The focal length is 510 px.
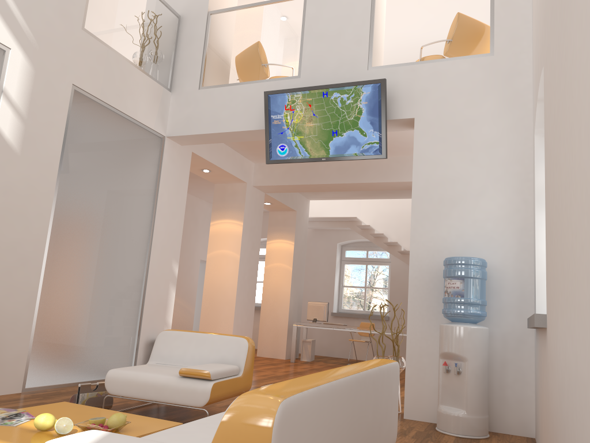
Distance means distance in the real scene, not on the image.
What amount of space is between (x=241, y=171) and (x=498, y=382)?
5206 mm

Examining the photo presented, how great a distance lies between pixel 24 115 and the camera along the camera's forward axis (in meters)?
4.64

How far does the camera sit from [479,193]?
4.94m

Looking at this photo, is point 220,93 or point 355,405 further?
point 220,93

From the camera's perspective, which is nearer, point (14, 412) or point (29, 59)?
point (14, 412)

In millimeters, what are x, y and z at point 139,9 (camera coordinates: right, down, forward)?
(-1858, -2534, 6115)

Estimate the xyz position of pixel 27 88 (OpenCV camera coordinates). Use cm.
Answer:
(-244, -121, 467)

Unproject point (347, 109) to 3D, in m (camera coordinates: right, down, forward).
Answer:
(0.56, -1.19, 5.43)

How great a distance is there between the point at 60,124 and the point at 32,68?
566 mm

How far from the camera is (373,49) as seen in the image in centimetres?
570

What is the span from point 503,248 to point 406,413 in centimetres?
180

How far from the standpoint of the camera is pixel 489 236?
4.83m

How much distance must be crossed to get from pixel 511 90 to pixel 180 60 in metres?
4.09

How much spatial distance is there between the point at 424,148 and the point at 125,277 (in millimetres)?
3629

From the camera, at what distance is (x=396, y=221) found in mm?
11726

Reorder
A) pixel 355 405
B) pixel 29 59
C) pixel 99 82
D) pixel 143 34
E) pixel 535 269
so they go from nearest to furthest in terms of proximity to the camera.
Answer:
pixel 355 405 < pixel 535 269 < pixel 29 59 < pixel 99 82 < pixel 143 34

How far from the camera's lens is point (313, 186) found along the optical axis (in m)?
8.48

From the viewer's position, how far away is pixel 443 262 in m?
4.94

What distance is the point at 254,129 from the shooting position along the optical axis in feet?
19.9

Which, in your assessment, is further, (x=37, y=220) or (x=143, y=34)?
(x=143, y=34)

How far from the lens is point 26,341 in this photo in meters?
4.67

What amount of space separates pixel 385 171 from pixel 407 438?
466cm

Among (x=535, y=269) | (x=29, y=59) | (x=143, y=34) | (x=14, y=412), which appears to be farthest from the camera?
(x=143, y=34)
